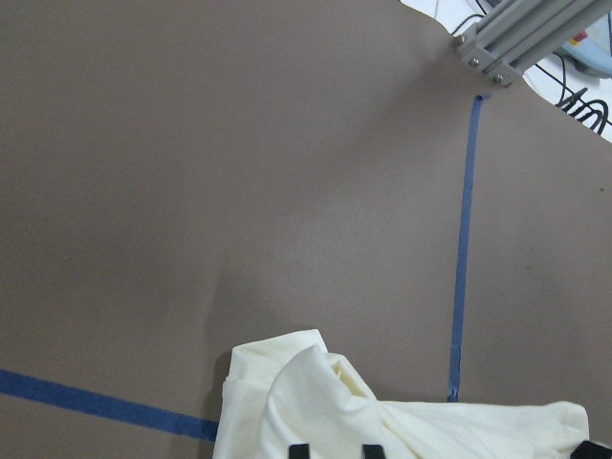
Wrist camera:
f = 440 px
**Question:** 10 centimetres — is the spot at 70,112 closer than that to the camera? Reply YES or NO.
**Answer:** NO

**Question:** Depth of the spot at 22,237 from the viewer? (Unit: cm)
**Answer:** 22.9

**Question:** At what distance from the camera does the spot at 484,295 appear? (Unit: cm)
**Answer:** 36.2

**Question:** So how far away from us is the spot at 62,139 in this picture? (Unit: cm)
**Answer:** 25.4

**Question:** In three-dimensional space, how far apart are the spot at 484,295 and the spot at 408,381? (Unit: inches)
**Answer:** 4.2

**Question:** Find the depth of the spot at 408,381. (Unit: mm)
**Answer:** 304

